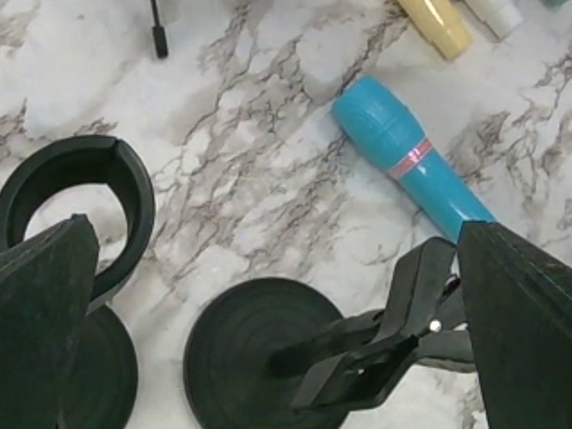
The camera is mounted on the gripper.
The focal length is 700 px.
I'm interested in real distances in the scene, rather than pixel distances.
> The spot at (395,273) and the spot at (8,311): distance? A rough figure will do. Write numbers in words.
Seventeen centimetres
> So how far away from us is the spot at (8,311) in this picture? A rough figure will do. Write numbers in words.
Eleven centimetres
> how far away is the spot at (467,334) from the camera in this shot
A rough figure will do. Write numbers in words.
Twenty-four centimetres
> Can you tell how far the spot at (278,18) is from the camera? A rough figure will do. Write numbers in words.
Fifty-two centimetres
